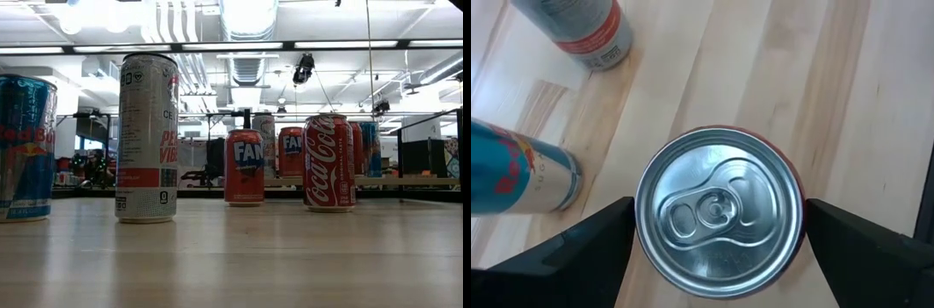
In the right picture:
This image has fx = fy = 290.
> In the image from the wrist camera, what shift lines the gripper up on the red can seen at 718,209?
left: 2 mm / up: 6 mm
